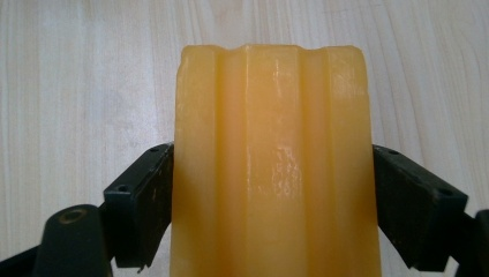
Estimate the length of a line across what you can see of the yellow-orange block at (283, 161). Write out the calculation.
Real span ≈ 6.3 cm
Opposite edges: (174, 161), (371, 161)
Apparent span = 371 − 174 = 197 px
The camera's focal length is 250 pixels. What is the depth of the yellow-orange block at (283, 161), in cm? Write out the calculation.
Distance = focal length × real span ÷ apparent span = 250 × 6.3 ÷ 197 = 8.0 cm
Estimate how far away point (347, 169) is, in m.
0.08
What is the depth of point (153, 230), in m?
0.07
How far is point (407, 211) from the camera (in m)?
0.07
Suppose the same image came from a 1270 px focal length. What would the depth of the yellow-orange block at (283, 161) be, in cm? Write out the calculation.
Distance = focal length × real span ÷ apparent span = 1270 × 6.3 ÷ 197 = 40.6 cm
